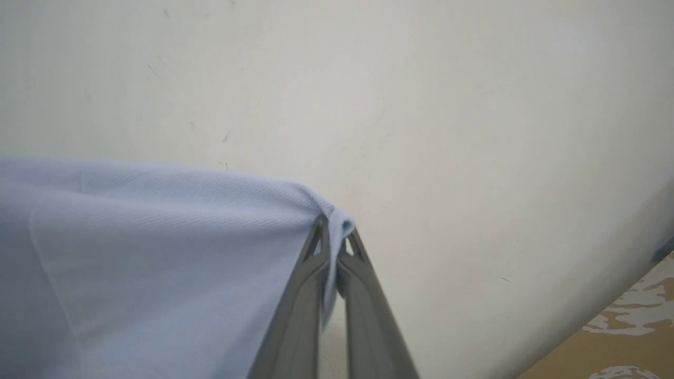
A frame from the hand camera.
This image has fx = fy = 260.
Where along the depth axis is the surface at <416, 167>, counting from the camera? Its depth is about 19.3 inches.
Could you check if the surface at <231, 30> is closer to the camera than 10 inches? Yes or no? no
How much extra depth does the surface at <485, 180> have over the surface at <299, 22>? My estimate is 3.4 inches.
